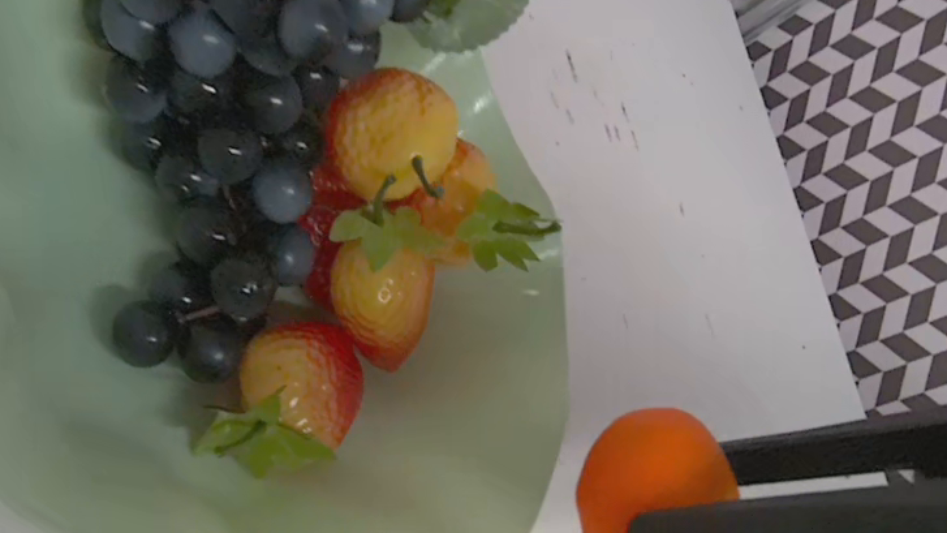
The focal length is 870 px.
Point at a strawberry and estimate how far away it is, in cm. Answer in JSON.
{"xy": [394, 117], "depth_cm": 25.0}
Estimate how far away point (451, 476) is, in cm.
25.7
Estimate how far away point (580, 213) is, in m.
0.46
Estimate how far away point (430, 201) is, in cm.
25.9
